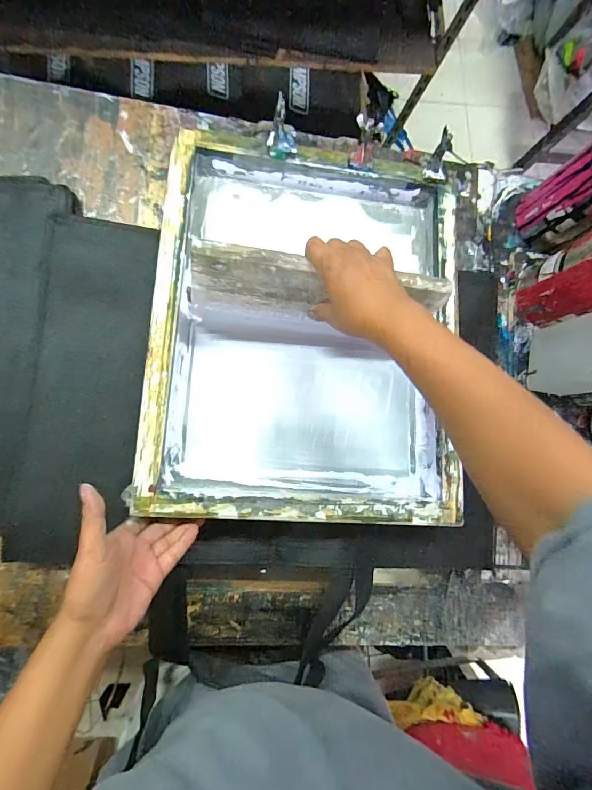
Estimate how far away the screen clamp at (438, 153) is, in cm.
54.6
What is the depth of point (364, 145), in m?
0.510
